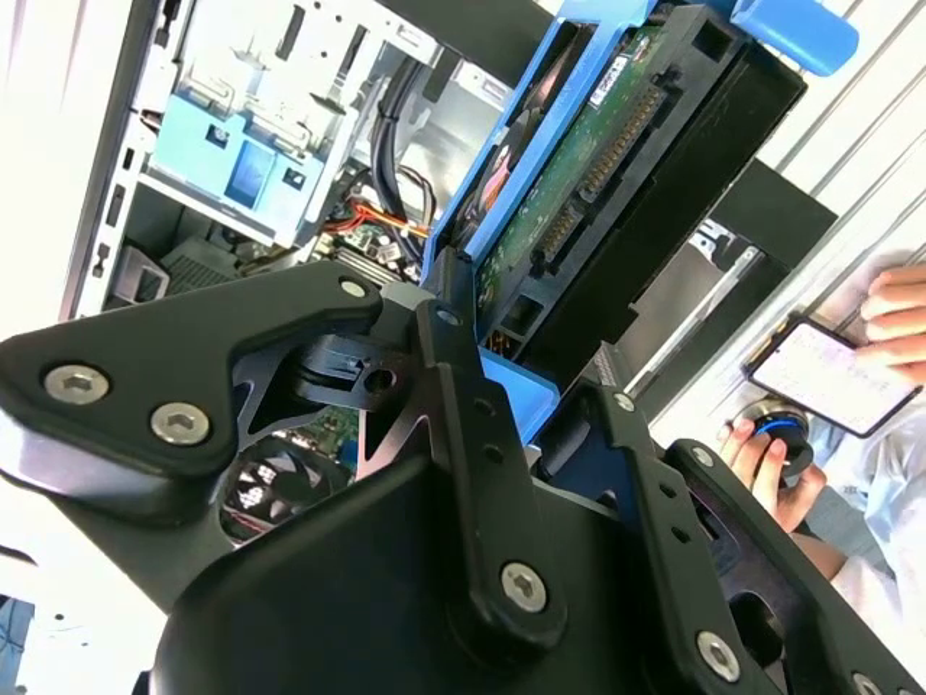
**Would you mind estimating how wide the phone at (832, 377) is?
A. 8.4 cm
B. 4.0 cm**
A. 8.4 cm

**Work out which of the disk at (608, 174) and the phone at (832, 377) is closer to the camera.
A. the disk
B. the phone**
A. the disk

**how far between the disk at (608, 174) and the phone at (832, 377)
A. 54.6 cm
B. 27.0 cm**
A. 54.6 cm

